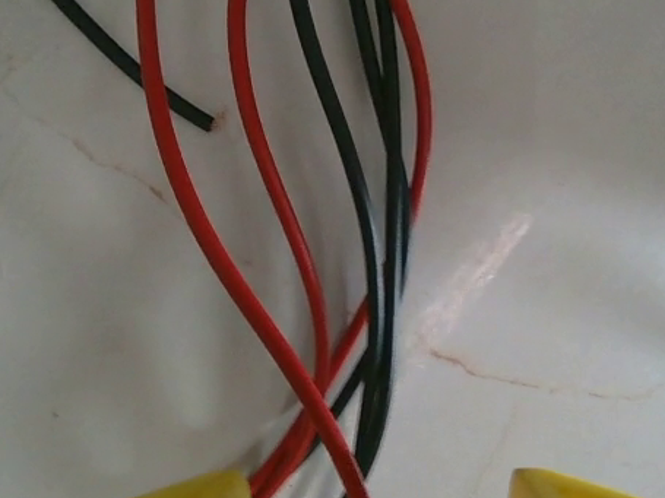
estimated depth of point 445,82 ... 12.8 centimeters
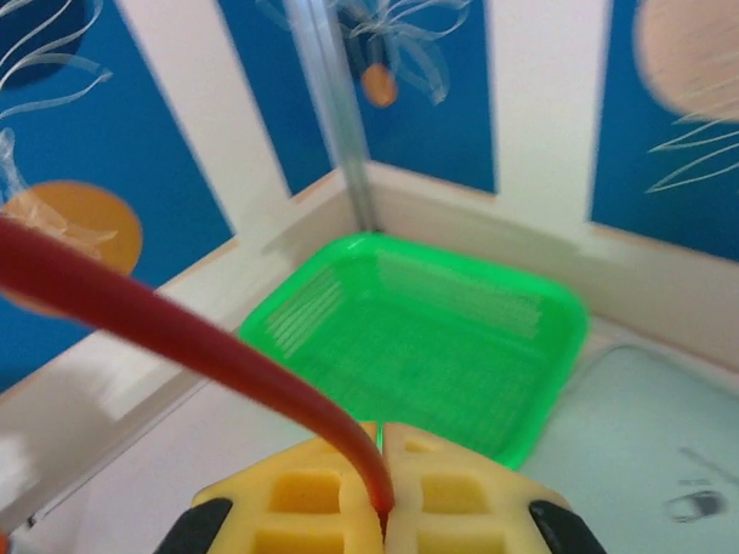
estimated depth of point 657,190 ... 48.4 centimeters
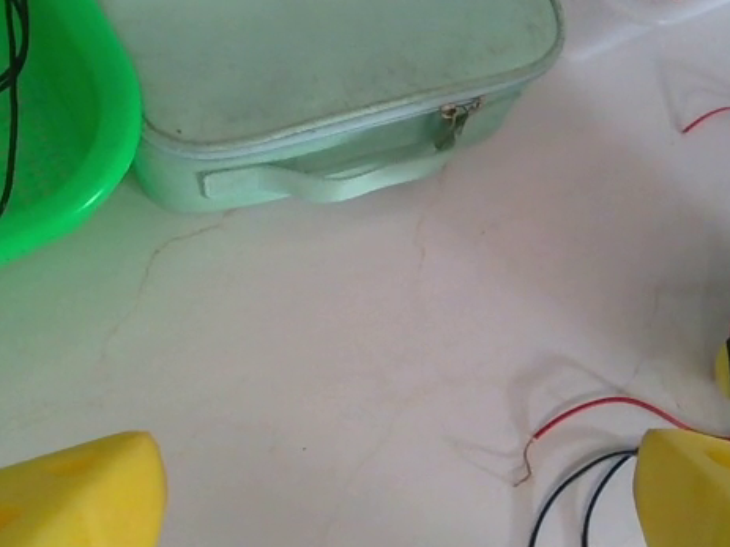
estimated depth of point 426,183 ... 40.0 centimeters
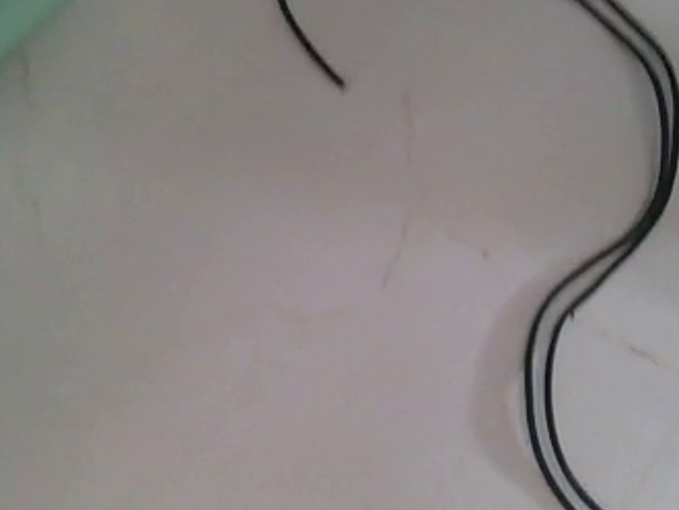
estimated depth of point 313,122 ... 35.2 centimeters
